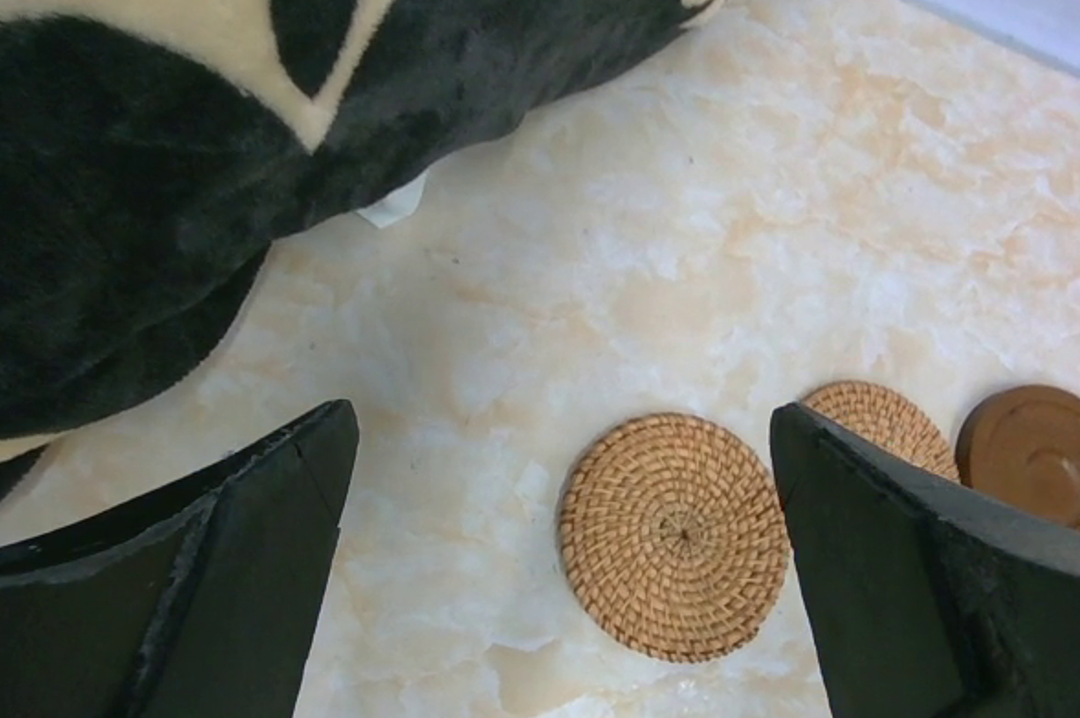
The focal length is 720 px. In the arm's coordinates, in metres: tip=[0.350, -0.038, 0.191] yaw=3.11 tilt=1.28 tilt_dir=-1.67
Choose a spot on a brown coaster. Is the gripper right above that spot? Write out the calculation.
Brown coaster: at (670, 519)
Where the gripper would land: (481, 527)
Gap right in the picture: about 0.084 m
Gap up in the picture: about 0.007 m
Picture right, in the arm's axes = (cos(yaw), sin(yaw)) = (cos(3.11), sin(3.11)) = (-1.000, 0.032)
Picture up, in the arm's axes = (-sin(yaw), cos(yaw)) = (-0.032, -1.000)
Move = gap right * picture right + gap up * picture up = 0.084 * (-1.000, 0.032) + 0.007 * (-0.032, -1.000) = (-0.084, -0.004) m
New position = tip + move = (0.350, -0.038) + (-0.084, -0.004) = (0.266, -0.042) m
Distance to move = sqrt((-0.084)^2 + (-0.004)^2) = 0.084 m
Lined up (within 0.02 m)? 0.084 >= 0.02, so no
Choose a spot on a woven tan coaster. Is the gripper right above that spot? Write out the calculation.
Woven tan coaster: at (873, 411)
Where the gripper would land: (481, 527)
Gap right in the picture: about 0.193 m
Gap up in the picture: about 0.062 m
Picture right, in the arm's axes = (cos(yaw), sin(yaw)) = (cos(3.11), sin(3.11)) = (-1.000, 0.032)
Picture up, in the arm's axes = (-sin(yaw), cos(yaw)) = (-0.032, -1.000)
Move = gap right * picture right + gap up * picture up = 0.193 * (-1.000, 0.032) + 0.062 * (-0.032, -1.000) = (-0.195, -0.056) m
New position = tip + move = (0.350, -0.038) + (-0.195, -0.056) = (0.155, -0.094) m
Distance to move = sqrt((-0.195)^2 + (-0.056)^2) = 0.203 m
Lined up (within 0.02 m)? 0.203 >= 0.02, so no
